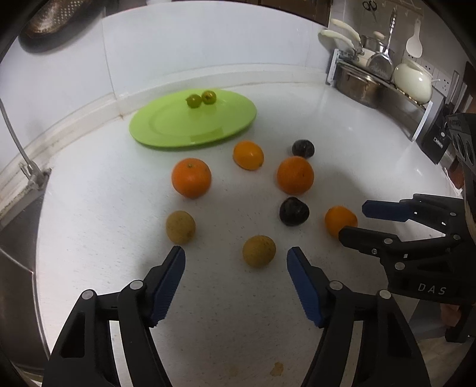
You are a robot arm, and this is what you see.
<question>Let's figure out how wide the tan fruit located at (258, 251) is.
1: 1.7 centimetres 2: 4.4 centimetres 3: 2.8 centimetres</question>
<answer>3: 2.8 centimetres</answer>
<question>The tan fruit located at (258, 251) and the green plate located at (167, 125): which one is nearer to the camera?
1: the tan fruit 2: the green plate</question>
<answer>1: the tan fruit</answer>
